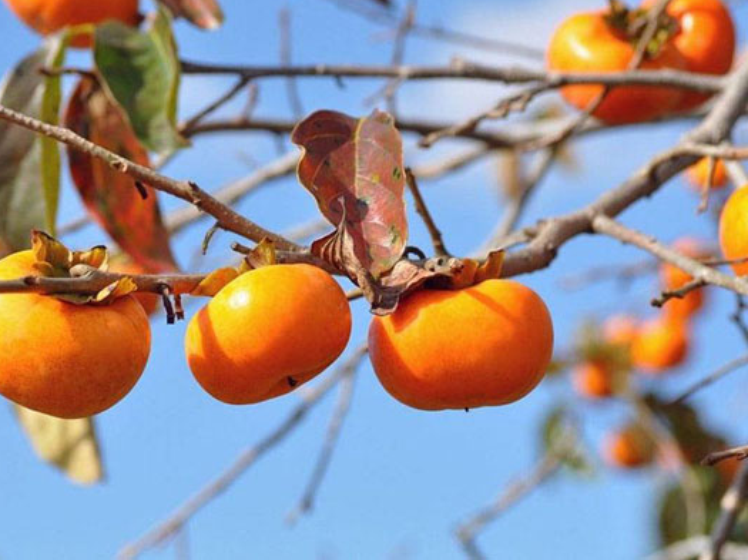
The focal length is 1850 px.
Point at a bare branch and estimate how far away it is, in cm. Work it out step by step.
Location: (473, 73)
Edges: (183, 69), (725, 81)
Apparent size = sqrt((725 - 183)**2 + (81 - 69)**2) = 542 px
Physical size ~ 27.6 cm
Depth = focal length * physical size / apparent size = 1850 * 27.6 / 542 = 94.2 cm
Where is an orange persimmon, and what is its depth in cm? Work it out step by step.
Location: (463, 346)
Edges: (371, 359), (552, 332)
Apparent size = sqrt((552 - 371)**2 + (359 - 332)**2) = 183 px
Physical size ~ 6.4 cm
Depth = focal length * physical size / apparent size = 1850 * 6.4 / 183 = 64.7 cm
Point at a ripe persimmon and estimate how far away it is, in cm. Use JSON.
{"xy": [52, 345], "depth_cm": 61.5}
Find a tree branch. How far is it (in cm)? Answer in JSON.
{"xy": [121, 164], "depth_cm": 63.9}
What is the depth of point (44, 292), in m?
0.613
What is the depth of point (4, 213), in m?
0.944
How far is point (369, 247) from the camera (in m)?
0.670
